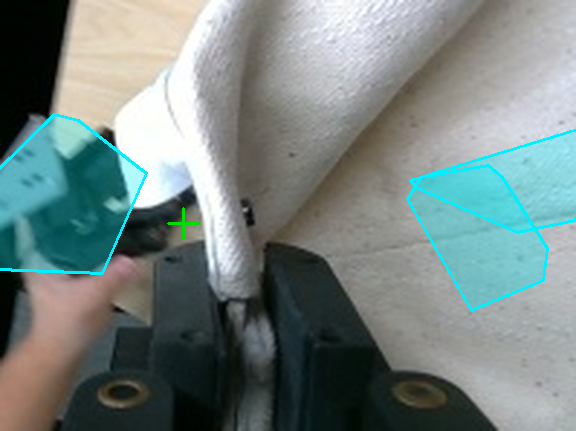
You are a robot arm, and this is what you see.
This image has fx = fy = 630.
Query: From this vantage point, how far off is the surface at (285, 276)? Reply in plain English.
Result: In camera coordinates, the surface at (285, 276) has a depth of 0.097 m.
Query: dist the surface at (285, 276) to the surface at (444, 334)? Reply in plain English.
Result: Between the surface at (285, 276) and the surface at (444, 334), the distance is 0.096 m.
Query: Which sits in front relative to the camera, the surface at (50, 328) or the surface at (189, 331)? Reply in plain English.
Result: In the depth comparison of the surface at (50, 328) and the surface at (189, 331), the closer one is the surface at (189, 331).
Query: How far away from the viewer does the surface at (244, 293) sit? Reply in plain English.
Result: From the viewpoint of this photo, the surface at (244, 293) is 0.099 m away.
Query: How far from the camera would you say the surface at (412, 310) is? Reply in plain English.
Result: The surface at (412, 310) has a depth from the camera of 0.181 m.
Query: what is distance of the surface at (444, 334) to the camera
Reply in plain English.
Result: From the lens, the surface at (444, 334) is about 0.180 m away.
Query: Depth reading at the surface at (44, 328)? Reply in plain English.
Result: The range from the camera to the surface at (44, 328) is 0.426 m.
